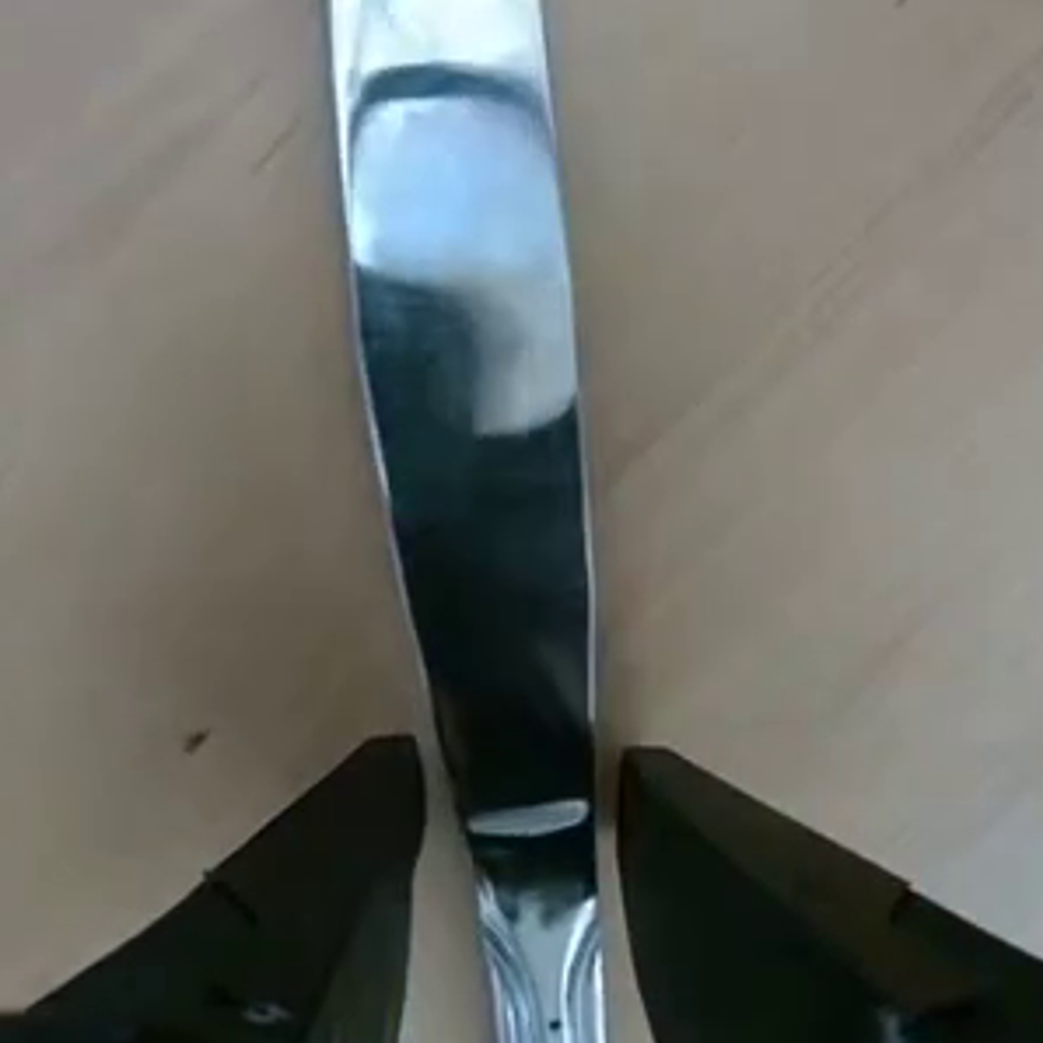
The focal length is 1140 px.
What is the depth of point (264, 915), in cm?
7.1
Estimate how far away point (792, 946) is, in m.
0.066
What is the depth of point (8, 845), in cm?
10.1
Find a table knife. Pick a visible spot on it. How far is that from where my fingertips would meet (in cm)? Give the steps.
Where the fingertips would meet: at (475, 798), depth ≈ 11.0 cm
Table knife: at (474, 414), depth ≈ 9.0 cm
Ahead = object depth - fingertip depth = 9.0 - 11.0 = -2.0 cm
Right of the fingertips ≈ -0.2 cm
Down from the fingertips ≈ -3.4 cm
Straight-line distance = sqrt(ahead^2 + right^2 + down^2) = sqrt((-2.0)^2 + (-0.2)^2 + (-3.4)^2) = 3.9 cm
